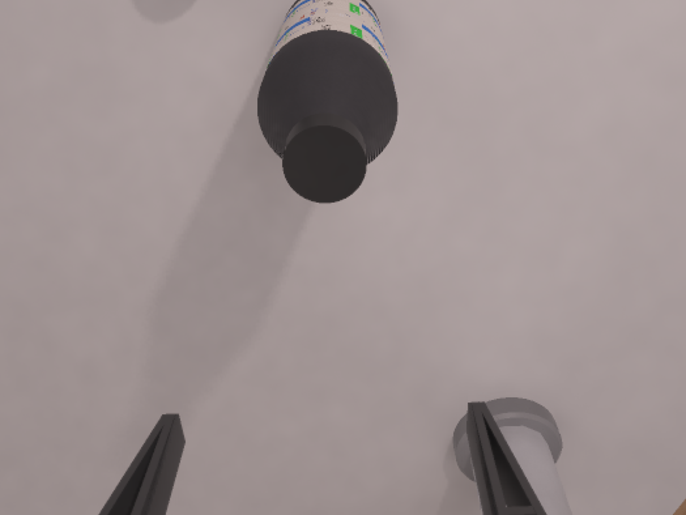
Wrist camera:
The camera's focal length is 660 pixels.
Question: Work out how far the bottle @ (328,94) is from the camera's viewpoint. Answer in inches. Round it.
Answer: 10 in.

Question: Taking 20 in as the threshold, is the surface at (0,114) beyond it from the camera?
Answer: No.

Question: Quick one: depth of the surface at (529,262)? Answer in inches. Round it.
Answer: 19 in.

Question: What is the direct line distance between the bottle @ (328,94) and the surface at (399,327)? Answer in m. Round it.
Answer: 0.29 m.

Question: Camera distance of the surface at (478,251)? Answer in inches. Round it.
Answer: 19 in.

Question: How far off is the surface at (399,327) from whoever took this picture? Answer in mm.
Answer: 514 mm.

